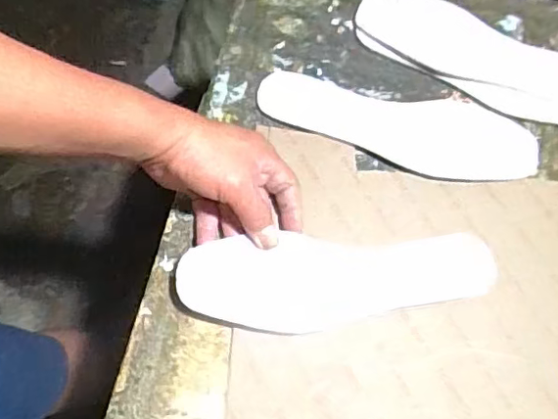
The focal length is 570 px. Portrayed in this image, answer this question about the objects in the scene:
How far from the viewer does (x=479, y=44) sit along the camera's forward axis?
0.54m

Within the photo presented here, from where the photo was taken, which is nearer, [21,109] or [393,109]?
[21,109]

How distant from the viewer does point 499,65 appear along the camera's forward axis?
1.740 feet

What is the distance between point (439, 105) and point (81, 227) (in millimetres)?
928

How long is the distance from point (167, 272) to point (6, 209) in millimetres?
934

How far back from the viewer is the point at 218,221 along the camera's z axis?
46.8cm

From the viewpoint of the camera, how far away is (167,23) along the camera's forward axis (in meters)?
1.38

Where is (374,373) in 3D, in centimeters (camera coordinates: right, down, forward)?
(7.4, 12.7, 43.7)

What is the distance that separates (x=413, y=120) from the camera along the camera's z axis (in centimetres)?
51.1

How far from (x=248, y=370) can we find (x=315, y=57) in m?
0.29

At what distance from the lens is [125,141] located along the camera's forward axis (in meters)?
0.39

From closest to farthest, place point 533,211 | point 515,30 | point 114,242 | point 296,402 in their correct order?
point 296,402 → point 533,211 → point 515,30 → point 114,242

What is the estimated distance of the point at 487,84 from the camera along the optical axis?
52.3 centimetres

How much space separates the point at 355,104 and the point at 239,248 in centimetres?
17.3

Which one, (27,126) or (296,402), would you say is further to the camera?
(296,402)

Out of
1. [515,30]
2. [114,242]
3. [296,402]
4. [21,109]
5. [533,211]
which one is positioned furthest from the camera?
[114,242]

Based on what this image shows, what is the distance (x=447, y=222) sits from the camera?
18.82 inches

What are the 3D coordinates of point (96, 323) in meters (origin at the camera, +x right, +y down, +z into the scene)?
(-0.375, 0.234, 1.160)

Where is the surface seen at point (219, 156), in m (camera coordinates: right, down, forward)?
(-0.043, -0.039, 0.414)

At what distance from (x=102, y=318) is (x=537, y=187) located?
925mm

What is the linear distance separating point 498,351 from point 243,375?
0.662ft

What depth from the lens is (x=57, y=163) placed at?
4.182 ft

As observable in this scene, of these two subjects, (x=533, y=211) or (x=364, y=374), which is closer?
(x=364, y=374)
